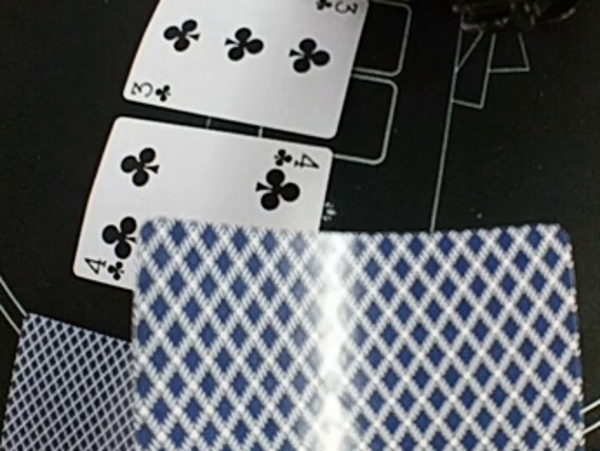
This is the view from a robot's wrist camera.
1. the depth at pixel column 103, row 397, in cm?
Roughly 19.0 cm.
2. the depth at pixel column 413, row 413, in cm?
Maybe 6.8 cm.
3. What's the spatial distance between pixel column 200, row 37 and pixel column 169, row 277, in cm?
~17.1 cm
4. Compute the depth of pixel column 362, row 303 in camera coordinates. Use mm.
I'd estimate 71 mm.
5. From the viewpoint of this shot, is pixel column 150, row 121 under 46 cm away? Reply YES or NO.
YES.
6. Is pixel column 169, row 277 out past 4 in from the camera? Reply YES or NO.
NO.
